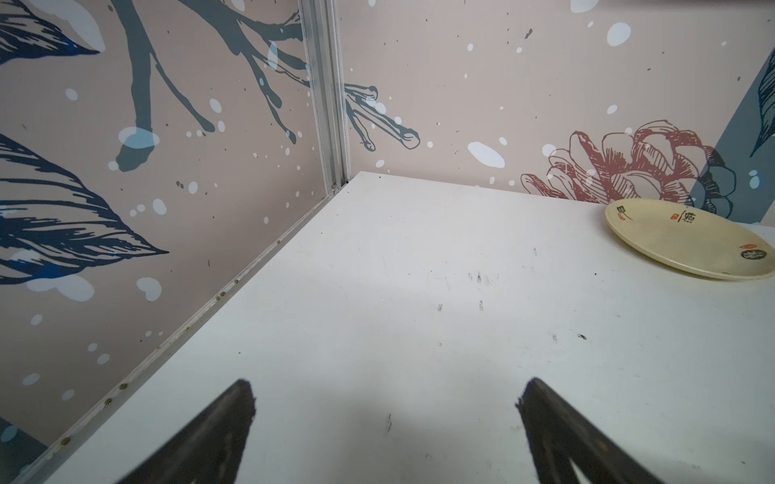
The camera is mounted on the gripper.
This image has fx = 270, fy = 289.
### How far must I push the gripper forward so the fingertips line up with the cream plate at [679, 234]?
9.5 in.

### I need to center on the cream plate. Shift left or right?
Right.

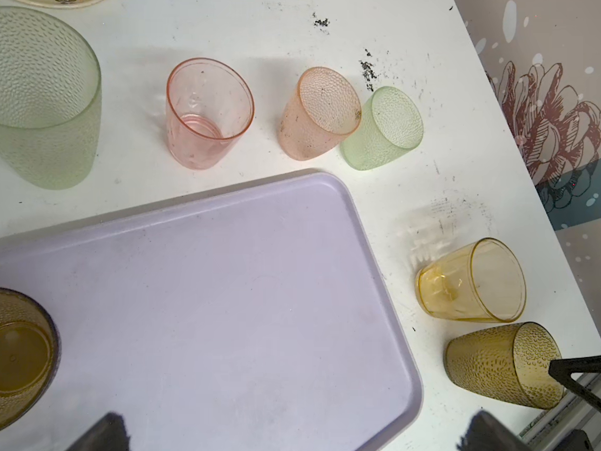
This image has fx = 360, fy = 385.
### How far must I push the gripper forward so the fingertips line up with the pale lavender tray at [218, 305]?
7.9 in.

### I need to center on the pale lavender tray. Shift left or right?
Left.

